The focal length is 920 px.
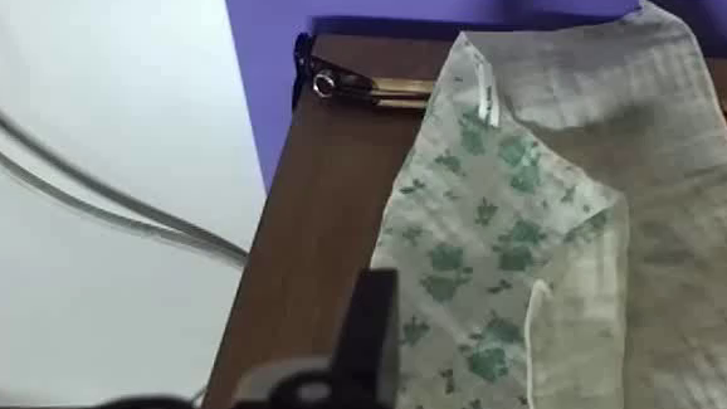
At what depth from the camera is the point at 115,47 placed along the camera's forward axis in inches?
18.96

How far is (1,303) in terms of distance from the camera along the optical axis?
582mm

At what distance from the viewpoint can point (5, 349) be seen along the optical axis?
60.0cm

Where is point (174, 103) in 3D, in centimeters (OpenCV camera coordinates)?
(-9.6, -5.2, 49.1)

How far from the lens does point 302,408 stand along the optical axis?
0.11 m

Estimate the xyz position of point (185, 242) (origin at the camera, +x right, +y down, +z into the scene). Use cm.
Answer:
(-9.8, 2.1, 53.4)

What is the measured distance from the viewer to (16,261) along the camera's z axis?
1.846ft

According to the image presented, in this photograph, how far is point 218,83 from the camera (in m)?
0.48

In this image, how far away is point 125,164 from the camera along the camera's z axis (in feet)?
1.69

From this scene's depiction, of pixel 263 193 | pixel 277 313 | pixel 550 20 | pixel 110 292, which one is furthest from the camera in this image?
pixel 110 292

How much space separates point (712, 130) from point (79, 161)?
0.33m

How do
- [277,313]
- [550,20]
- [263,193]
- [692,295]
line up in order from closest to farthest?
[692,295]
[277,313]
[550,20]
[263,193]

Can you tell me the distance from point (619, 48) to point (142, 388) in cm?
36.9

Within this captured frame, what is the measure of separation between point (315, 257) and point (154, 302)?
0.711 feet

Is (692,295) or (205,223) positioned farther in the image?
(205,223)

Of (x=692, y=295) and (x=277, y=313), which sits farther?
(x=277, y=313)

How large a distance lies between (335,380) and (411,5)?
1.119 feet

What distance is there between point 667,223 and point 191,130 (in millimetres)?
257

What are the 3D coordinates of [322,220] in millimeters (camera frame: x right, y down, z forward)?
(-16, 7, 386)

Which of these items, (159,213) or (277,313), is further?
(159,213)

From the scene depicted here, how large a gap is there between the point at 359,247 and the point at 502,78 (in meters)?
0.10

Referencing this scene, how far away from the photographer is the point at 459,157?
1.205 ft

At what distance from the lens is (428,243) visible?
1.162 ft
